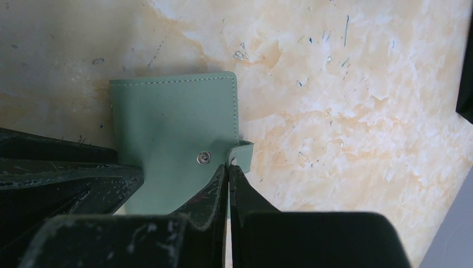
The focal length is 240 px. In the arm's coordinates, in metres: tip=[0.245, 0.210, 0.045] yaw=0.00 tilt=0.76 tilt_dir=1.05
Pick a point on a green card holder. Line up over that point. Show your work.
Green card holder: at (176, 111)
Going straight down, the gripper lands at: (221, 161)
Offset right in the picture: about -0.029 m
Offset up in the picture: about 0.035 m
Picture right, in the arm's axes = (cos(yaw), sin(yaw)) = (cos(0.00), sin(0.00)) = (1.000, 0.000)
Picture up, in the arm's axes = (-sin(yaw), cos(yaw)) = (0.000, 1.000)
Move = offset right * picture right + offset up * picture up = -0.029 * (1.000, 0.000) + 0.035 * (0.000, 1.000) = (-0.029, 0.035) m
New position = tip + move = (0.245, 0.210) + (-0.029, 0.035) = (0.216, 0.245) m
Length of the move = sqrt((-0.029)^2 + 0.035^2) = 0.045 m
Already lined up (within 0.02 m)? 0.045 >= 0.02, so no
